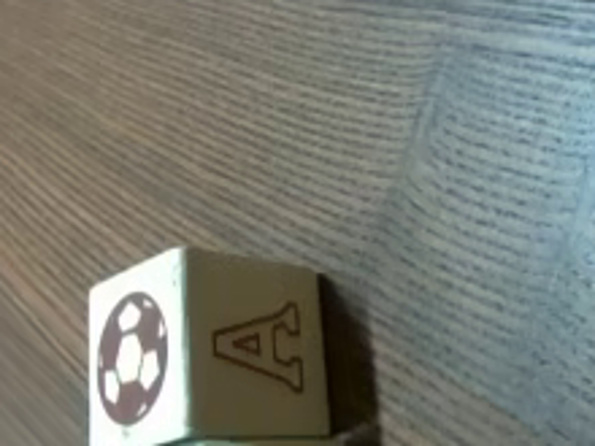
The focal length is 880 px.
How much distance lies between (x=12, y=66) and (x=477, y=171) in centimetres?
19.3

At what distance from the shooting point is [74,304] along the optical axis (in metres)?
0.230

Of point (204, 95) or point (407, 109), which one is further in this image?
point (204, 95)

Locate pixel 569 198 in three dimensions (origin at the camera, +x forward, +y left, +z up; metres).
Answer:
(0.123, -0.040, 0.004)

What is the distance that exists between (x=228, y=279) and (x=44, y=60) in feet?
0.488

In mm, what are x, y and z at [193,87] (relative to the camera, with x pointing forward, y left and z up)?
(206, 22, 31)

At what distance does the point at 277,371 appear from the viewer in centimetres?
14.5

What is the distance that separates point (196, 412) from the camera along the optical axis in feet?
0.437

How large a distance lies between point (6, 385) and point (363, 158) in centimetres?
14.0

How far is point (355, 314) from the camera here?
15.2 cm

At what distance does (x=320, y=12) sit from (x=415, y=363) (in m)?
0.075

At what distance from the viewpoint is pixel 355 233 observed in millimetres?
156

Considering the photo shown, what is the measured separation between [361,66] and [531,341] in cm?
6.4

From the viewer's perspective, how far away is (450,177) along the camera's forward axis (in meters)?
0.141

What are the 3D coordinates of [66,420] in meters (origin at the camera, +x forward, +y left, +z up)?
(0.222, 0.054, -0.048)

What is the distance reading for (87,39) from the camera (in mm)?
252

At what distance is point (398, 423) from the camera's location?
140mm

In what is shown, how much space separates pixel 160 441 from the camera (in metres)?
0.136
